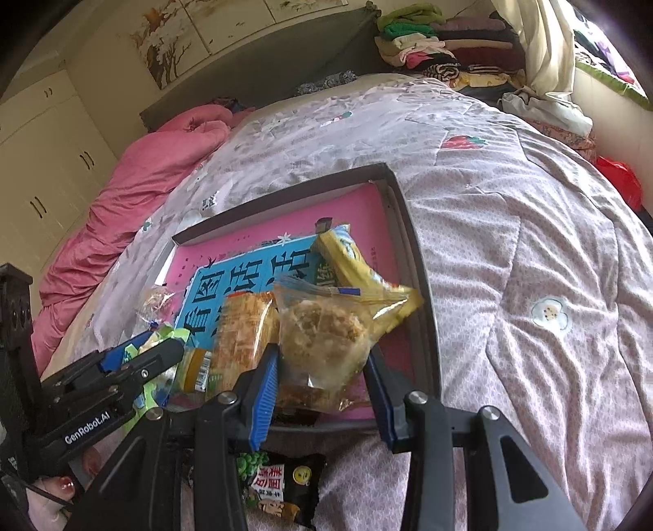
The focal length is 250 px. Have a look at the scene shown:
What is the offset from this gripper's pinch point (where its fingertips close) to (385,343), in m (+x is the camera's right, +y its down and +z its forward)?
(0.035, -0.002, 0.014)

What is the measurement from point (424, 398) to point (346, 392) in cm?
4.0

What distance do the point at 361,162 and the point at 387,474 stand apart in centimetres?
34.6

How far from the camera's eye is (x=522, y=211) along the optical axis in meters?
0.16

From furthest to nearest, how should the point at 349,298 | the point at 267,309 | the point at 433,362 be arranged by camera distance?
the point at 267,309 > the point at 349,298 > the point at 433,362

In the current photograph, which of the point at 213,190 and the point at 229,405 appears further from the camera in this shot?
the point at 213,190

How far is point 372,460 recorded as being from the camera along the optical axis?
11.1cm

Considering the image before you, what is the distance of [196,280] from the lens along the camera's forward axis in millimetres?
264

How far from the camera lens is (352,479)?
10.7 centimetres

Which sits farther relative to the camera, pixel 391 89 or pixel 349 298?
pixel 391 89

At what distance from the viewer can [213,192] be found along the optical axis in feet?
1.43

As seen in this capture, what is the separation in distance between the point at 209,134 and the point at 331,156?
0.68m

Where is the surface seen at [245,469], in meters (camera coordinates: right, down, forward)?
(-0.046, 0.107, 0.112)

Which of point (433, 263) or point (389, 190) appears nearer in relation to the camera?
point (433, 263)

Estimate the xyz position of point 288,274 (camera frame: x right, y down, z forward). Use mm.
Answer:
(-30, -9, 211)

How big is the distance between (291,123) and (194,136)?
1.161ft

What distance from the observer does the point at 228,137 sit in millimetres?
870

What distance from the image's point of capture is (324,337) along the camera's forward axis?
106 millimetres

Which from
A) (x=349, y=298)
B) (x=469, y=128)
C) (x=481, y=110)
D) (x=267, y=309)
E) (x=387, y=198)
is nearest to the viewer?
(x=349, y=298)

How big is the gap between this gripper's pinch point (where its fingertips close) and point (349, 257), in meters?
0.06

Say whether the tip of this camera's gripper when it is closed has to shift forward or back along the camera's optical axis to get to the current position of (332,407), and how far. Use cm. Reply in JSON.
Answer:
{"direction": "back", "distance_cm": 2.5}

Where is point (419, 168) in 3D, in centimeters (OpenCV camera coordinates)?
(11.1, -13.6, 25.5)

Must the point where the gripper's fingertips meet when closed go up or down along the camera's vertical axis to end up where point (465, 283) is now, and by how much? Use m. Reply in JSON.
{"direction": "up", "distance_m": 0.038}

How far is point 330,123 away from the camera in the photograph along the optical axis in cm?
50.9

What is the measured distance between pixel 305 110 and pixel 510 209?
2.385ft

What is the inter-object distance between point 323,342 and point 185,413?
63 millimetres

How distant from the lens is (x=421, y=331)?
135mm
